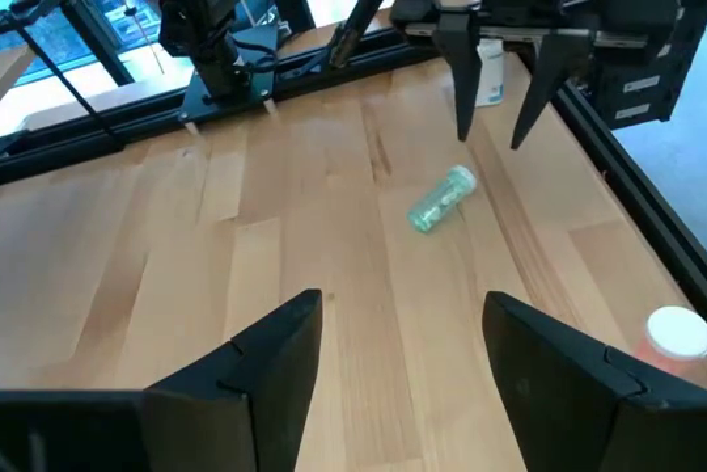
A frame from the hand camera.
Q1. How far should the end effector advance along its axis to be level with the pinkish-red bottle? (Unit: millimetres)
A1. ~80 mm.

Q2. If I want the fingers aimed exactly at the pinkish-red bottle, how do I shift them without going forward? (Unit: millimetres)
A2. Right 141 mm and down 58 mm.

